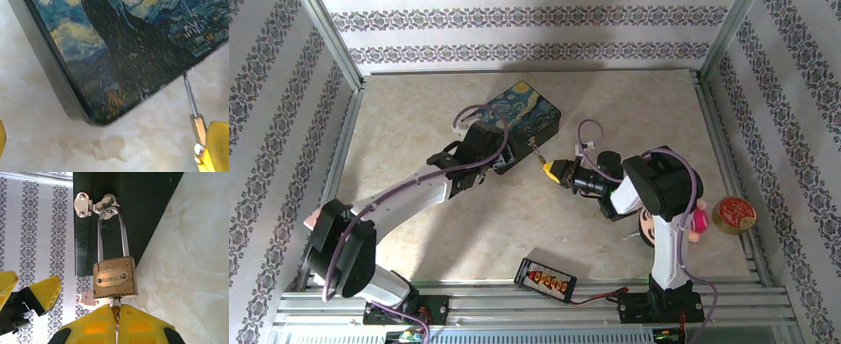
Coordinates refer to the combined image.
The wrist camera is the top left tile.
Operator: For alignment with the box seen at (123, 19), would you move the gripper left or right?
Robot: right
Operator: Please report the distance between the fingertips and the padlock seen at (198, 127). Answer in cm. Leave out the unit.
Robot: 14.5
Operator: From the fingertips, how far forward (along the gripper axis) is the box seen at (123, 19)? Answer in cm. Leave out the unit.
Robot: 9.8
